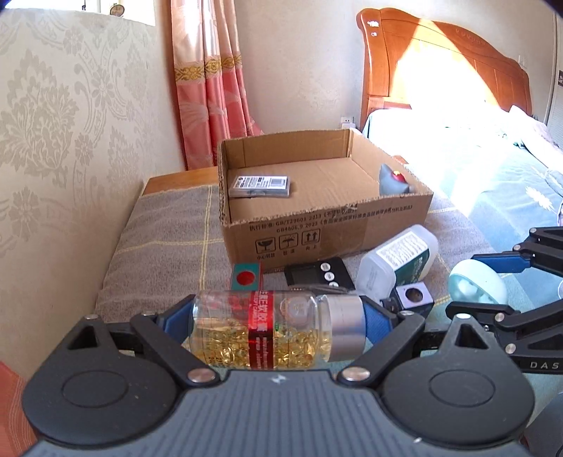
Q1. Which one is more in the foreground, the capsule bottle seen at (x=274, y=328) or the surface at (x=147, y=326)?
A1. The surface at (x=147, y=326)

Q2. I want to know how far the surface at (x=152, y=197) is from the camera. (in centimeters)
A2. 43.1 centimeters

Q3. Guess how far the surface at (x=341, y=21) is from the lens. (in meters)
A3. 1.063 meters

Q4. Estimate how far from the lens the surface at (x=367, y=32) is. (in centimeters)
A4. 101.9 centimeters

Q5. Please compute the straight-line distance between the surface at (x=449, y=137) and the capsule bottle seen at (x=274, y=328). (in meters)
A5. 1.267 meters

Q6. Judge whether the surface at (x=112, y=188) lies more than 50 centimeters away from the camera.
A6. No

